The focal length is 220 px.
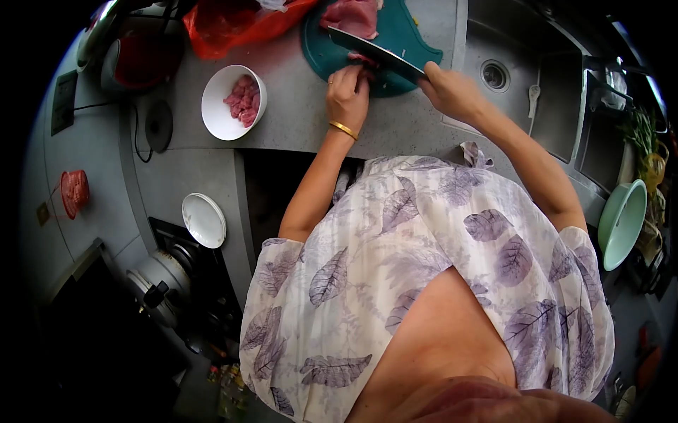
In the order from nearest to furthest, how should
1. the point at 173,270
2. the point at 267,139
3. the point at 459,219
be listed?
the point at 459,219, the point at 267,139, the point at 173,270

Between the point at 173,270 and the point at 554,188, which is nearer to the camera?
the point at 554,188

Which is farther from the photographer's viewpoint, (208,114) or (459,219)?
(208,114)

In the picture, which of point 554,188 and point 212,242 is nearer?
point 554,188

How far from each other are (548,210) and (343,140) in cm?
33.7

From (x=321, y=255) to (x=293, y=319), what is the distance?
0.066 meters

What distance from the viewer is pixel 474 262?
15.4cm

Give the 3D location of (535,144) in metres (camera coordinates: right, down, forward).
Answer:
(0.250, -0.112, 0.206)

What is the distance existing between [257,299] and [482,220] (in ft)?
0.787

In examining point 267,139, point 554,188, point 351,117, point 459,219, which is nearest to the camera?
point 459,219

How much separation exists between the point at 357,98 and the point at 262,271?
0.952 feet

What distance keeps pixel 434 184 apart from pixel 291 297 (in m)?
0.179

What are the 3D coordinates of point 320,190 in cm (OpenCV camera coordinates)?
(-5.3, -5.8, 34.6)

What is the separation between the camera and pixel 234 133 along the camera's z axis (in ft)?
1.228

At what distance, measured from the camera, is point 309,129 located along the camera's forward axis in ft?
1.341

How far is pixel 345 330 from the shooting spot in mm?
152

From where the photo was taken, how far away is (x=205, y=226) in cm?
54.9

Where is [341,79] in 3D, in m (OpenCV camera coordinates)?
(-0.020, -0.230, 0.287)

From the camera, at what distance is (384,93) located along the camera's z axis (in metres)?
0.350

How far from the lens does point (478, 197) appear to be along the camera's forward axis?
19.6cm

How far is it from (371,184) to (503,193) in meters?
0.147

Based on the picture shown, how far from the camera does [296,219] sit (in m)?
0.349

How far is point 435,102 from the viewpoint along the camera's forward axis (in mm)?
264
